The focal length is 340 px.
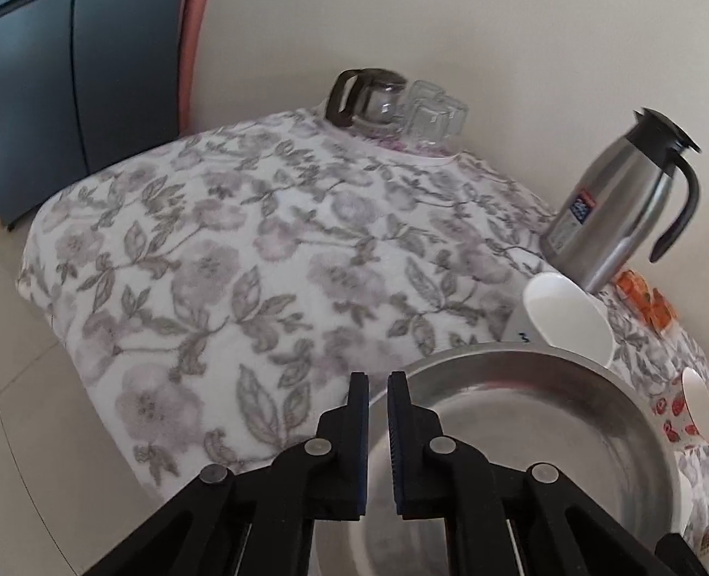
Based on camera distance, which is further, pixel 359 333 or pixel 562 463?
pixel 359 333

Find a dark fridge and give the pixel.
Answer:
(75,68)

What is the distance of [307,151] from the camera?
0.456 meters

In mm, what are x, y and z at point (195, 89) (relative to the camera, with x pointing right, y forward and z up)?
(-681, 1114, 839)

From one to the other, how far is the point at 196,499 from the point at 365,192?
0.395 metres

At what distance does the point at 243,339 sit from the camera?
246 mm

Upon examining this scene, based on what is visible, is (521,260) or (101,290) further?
(521,260)

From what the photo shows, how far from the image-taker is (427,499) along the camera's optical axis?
0.067m

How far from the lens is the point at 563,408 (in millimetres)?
155

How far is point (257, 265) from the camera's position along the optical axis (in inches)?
11.67

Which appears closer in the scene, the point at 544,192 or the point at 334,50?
the point at 544,192

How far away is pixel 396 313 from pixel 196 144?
0.380 metres

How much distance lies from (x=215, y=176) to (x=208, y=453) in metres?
0.316

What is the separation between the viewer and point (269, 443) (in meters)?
0.199

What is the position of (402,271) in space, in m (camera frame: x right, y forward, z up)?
(0.048, 0.331, 0.017)

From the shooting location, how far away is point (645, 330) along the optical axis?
36.4 cm

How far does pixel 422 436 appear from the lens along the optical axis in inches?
3.42

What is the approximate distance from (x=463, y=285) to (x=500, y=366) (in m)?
0.196
